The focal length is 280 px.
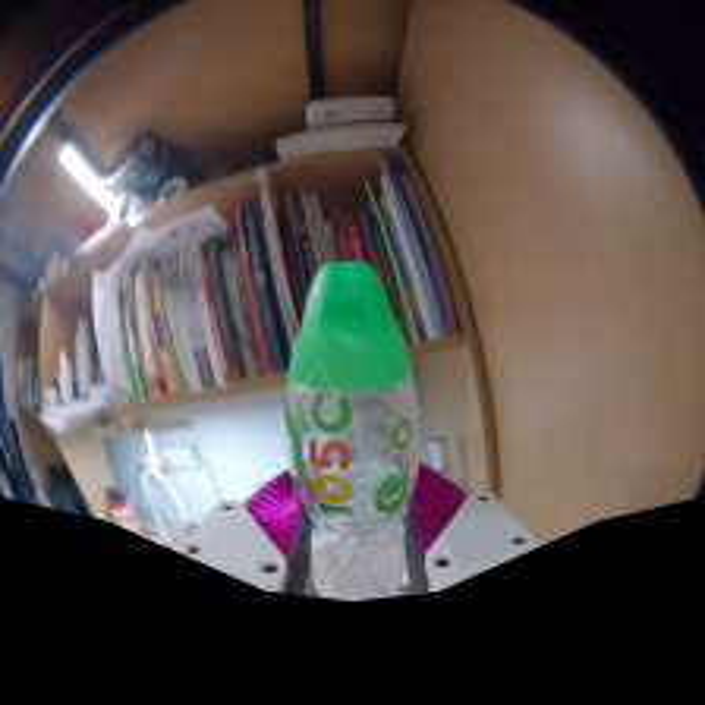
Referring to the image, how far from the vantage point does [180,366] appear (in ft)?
1.25

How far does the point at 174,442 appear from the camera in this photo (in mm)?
668

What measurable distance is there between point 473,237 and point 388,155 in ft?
0.73

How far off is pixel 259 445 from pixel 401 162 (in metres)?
0.74

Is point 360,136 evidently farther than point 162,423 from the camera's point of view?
No

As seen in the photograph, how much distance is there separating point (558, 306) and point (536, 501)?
0.24 m

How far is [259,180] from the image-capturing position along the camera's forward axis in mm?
347

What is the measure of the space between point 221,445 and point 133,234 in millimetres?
596

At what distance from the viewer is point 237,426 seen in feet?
2.29

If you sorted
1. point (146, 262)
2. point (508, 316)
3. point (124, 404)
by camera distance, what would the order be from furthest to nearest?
point (146, 262) → point (124, 404) → point (508, 316)

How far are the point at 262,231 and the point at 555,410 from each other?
17.74 inches

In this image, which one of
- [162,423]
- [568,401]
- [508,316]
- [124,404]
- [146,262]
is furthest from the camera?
[162,423]

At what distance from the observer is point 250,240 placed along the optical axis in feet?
1.23

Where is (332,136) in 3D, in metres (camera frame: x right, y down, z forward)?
(-0.033, -0.341, 0.337)

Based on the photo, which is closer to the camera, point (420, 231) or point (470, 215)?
point (470, 215)

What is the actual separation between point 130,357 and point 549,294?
62.8 cm

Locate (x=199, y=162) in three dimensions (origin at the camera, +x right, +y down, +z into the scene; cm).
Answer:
(-33.9, -41.9, 42.4)

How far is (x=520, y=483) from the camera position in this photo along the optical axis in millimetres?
283

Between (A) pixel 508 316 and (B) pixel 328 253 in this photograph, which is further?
(B) pixel 328 253

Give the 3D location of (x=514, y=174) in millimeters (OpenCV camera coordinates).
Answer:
(160, -174, 192)

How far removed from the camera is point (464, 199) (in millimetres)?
301

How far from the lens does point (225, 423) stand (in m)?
0.70

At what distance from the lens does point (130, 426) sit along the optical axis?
0.38 m
